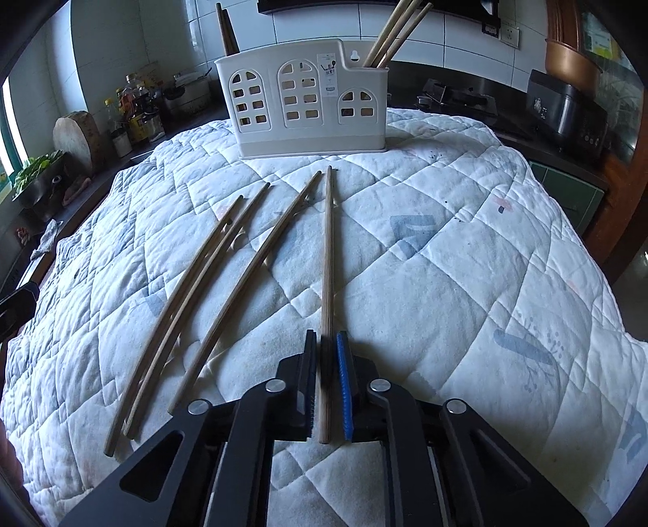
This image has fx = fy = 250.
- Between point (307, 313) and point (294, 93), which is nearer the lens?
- Going with point (307, 313).
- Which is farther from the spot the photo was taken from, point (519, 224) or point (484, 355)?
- Point (519, 224), I'd say.
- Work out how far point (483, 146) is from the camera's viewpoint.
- It's about 290 mm away.
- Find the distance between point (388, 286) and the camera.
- That's 149 mm.
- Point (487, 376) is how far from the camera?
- Estimated at 106 mm.
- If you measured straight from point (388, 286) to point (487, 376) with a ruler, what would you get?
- Around 81 mm, point to point.
